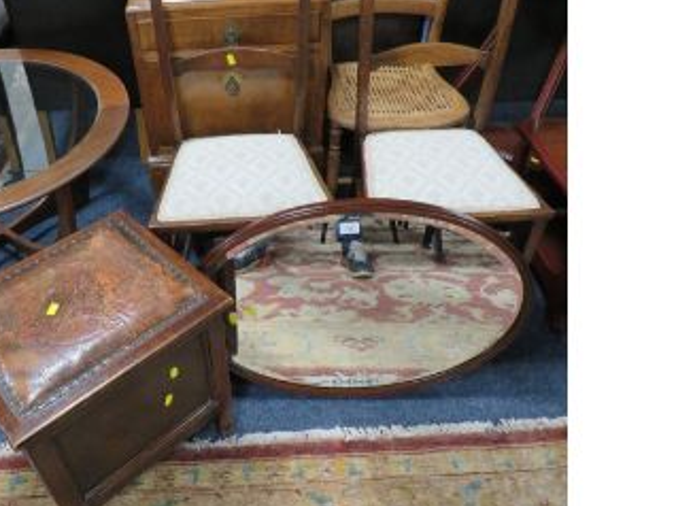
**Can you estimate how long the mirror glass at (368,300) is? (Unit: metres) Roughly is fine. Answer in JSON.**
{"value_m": 0.76}

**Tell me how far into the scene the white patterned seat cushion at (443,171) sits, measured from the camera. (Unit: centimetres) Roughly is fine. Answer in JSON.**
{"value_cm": 164}

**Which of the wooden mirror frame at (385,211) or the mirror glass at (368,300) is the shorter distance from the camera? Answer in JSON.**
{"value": "wooden mirror frame"}

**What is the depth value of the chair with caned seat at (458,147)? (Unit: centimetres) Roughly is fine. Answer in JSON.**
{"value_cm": 172}

